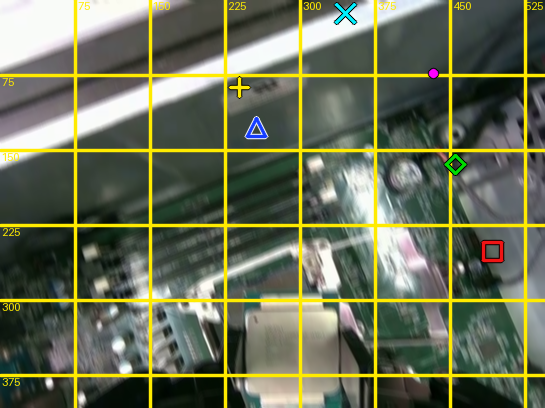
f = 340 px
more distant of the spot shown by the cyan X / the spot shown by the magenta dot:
the spot shown by the magenta dot
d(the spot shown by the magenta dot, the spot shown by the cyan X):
13 cm
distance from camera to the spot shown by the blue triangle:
15 cm
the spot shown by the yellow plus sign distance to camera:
10 cm
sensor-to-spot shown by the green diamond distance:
24 cm
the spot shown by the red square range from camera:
23 cm
